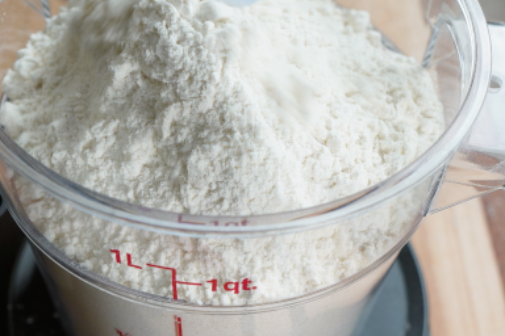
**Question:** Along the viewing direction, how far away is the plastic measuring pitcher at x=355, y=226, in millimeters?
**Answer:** About 302 mm.

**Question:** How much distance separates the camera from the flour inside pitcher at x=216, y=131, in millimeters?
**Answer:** About 294 mm.

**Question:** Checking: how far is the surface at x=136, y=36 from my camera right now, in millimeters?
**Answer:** About 300 mm.

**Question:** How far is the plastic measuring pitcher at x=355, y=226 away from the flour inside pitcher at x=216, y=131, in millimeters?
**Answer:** About 50 mm.

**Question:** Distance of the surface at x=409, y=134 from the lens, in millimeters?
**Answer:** About 316 mm.

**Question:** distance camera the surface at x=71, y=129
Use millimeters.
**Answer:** About 309 mm.

